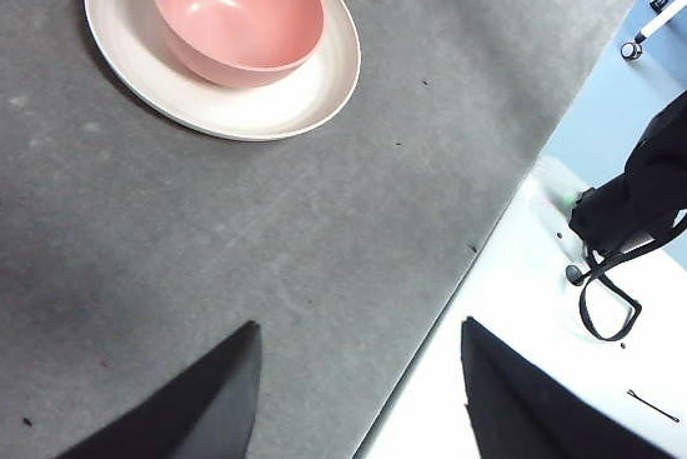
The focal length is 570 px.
the bowl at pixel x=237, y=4 vertical misalignment, end effector frame (cm): 5.8 up
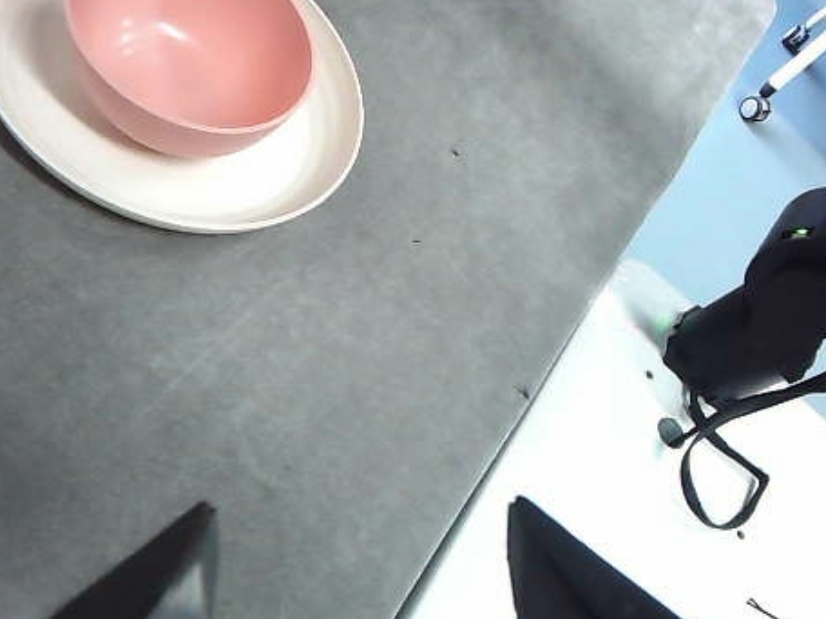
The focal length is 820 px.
the bowl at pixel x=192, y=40 vertical misalignment, end effector frame (cm): 6.0 up
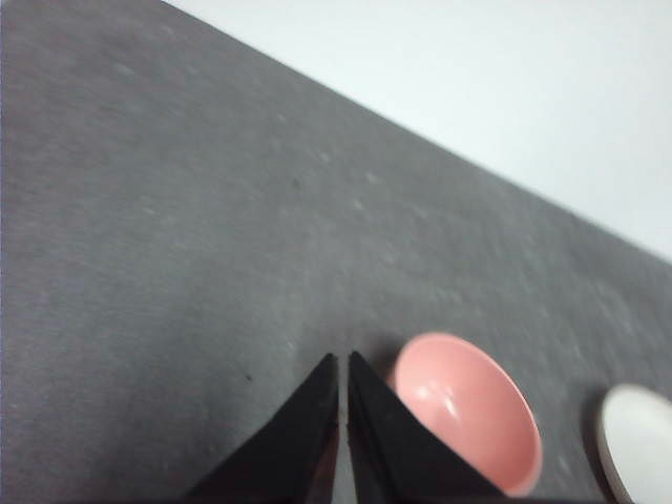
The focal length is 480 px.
the bowl at pixel x=446, y=380 vertical misalignment, end effector frame (cm): 15.9 down
